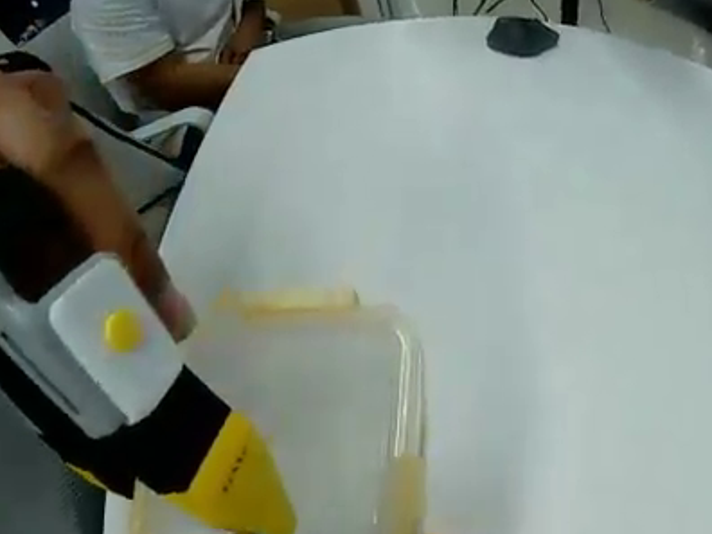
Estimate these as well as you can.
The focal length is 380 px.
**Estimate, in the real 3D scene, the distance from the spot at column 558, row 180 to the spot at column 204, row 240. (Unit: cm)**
27.1

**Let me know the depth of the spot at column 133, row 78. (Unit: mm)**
604

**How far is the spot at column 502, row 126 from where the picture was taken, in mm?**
284

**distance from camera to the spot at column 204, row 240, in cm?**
28.5

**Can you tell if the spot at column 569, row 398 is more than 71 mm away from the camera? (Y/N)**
Y

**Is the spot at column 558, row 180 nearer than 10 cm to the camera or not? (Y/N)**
N

